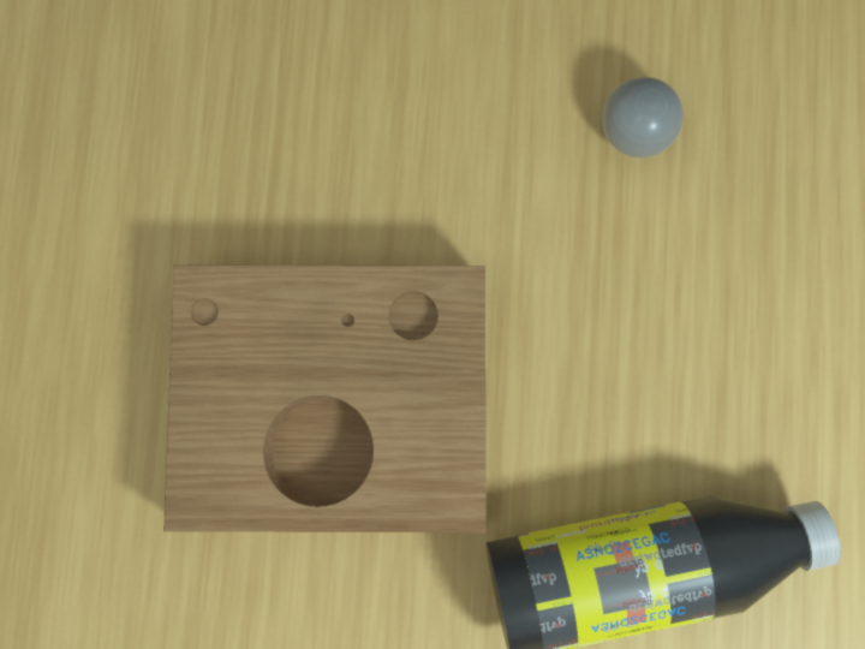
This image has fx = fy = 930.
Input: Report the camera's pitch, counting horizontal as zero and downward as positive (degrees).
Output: 83°
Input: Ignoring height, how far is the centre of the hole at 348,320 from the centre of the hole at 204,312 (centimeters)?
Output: 6.7 cm
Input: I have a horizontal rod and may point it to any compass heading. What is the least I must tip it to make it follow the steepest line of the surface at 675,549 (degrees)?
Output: 22°
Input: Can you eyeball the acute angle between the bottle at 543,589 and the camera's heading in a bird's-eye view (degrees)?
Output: 77°
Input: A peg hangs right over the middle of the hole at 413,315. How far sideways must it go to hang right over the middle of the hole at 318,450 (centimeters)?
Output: 7.6 cm
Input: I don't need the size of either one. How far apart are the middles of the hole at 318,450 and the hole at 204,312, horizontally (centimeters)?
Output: 8.4 cm
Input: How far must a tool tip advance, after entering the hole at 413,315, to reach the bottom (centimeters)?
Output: 0.8 cm
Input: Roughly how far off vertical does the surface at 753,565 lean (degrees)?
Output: 65°
